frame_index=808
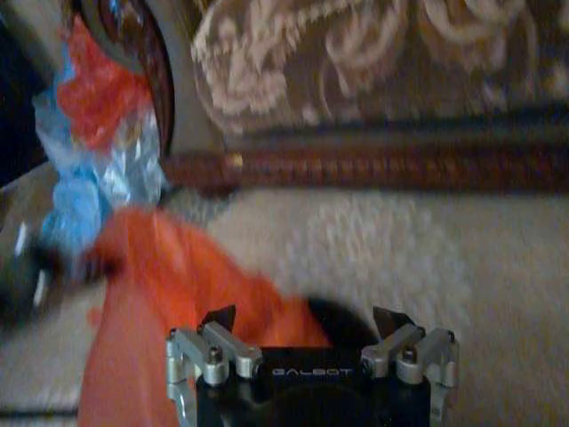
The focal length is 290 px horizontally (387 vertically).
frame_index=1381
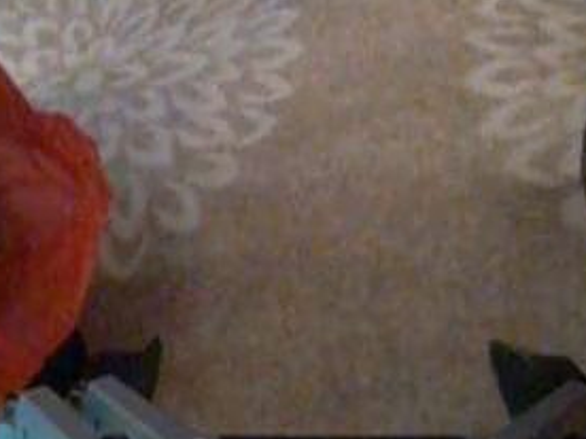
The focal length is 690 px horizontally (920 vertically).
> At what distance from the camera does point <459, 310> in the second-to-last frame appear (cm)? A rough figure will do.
59cm
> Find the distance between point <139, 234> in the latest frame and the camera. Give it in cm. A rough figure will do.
57cm
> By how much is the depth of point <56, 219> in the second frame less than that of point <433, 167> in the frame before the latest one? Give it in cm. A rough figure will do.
30cm
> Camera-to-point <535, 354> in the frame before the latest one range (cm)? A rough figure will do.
52cm
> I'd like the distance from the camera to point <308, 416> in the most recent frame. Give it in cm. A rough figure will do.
45cm
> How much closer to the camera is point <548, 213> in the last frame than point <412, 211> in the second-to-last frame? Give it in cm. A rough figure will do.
27cm
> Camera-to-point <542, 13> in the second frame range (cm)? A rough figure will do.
62cm
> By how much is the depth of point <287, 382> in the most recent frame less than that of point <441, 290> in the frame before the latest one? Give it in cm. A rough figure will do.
16cm
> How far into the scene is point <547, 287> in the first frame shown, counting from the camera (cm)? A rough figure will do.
57cm
